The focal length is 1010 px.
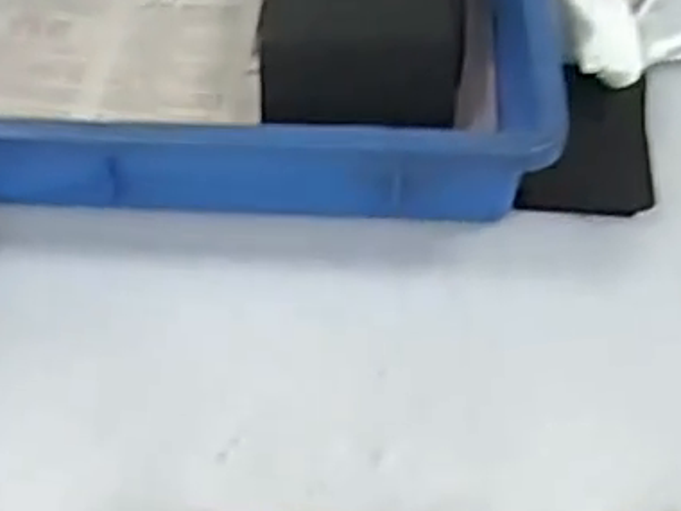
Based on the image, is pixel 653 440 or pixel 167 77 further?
pixel 167 77

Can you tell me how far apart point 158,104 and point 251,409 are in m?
0.175

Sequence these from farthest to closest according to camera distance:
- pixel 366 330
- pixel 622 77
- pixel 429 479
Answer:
pixel 622 77 → pixel 366 330 → pixel 429 479

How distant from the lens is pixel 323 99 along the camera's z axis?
1.532 ft

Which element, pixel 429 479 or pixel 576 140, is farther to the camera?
pixel 576 140

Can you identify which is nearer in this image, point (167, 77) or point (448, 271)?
point (448, 271)

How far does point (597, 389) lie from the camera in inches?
16.03

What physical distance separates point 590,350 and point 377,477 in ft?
0.334

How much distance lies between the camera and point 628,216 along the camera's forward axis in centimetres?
45.5

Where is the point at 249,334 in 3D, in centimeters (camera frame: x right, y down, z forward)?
(-3.8, 3.3, 42.1)

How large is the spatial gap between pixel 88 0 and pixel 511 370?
299 millimetres

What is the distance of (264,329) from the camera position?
1.389 feet

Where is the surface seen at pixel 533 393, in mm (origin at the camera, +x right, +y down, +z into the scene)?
(74, 54, 408)

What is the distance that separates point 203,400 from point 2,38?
0.779 feet

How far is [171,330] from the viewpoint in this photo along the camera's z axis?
42.1 cm

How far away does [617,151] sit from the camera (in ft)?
1.545

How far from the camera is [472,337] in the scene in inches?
16.67

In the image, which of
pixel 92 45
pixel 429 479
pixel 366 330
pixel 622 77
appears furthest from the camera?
pixel 92 45

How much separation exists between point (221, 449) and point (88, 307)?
3.49 inches

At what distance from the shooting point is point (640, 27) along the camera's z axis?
0.492 meters

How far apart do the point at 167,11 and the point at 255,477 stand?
0.888 feet

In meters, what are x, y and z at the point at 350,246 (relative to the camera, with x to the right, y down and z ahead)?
(0.004, -0.004, 0.450)

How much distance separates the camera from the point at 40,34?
51.7 centimetres
